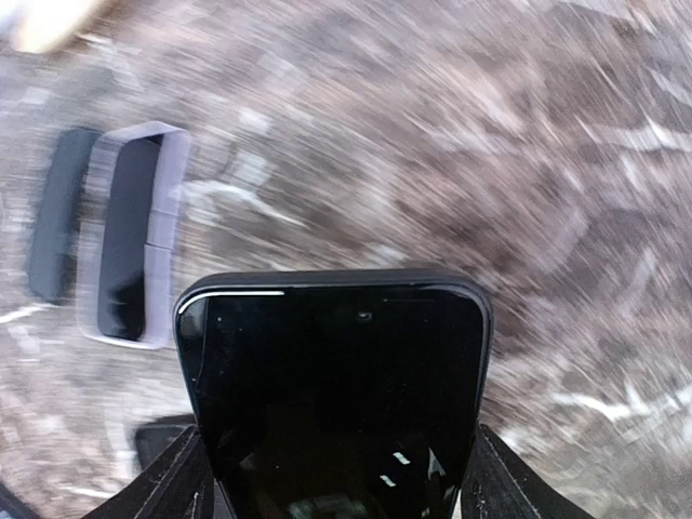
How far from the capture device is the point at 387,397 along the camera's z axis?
0.079 m

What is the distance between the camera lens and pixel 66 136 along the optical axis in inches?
10.41

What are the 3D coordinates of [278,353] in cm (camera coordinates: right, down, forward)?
(-1.2, 2.0, 7.8)

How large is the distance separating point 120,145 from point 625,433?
0.401 metres

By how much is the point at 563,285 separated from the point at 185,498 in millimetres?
194

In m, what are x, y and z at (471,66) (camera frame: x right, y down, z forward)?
(0.085, -0.121, 0.199)

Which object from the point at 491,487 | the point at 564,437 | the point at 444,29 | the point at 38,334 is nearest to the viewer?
the point at 491,487

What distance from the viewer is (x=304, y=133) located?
0.713 ft

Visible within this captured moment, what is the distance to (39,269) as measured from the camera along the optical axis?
254 mm

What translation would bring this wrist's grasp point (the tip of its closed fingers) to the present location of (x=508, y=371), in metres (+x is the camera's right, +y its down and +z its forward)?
(0.090, 0.006, 0.081)

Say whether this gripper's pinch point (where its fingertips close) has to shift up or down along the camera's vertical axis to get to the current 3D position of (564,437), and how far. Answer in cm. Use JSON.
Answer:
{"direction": "down", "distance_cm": 4.5}

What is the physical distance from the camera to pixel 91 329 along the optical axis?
240 millimetres

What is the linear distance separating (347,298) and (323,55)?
0.681 feet

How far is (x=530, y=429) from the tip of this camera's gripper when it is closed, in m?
0.134

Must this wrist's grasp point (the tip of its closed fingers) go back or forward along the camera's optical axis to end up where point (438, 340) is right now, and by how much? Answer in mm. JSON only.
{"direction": "back", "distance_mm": 19}

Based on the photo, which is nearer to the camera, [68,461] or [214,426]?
[214,426]

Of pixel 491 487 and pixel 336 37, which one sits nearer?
pixel 491 487

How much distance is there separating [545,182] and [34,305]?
1.356ft

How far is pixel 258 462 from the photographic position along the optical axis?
0.085 m

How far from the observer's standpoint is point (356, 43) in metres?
0.218

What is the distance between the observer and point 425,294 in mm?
72

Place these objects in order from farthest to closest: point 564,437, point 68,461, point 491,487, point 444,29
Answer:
point 68,461 → point 444,29 → point 564,437 → point 491,487

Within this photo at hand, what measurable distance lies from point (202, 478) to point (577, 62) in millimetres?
289

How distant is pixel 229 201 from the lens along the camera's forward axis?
223 mm

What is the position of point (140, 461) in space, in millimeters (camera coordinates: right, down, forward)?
(-143, 146, 218)

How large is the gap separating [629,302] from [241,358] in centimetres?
20.4

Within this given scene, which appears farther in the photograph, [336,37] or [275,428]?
[336,37]
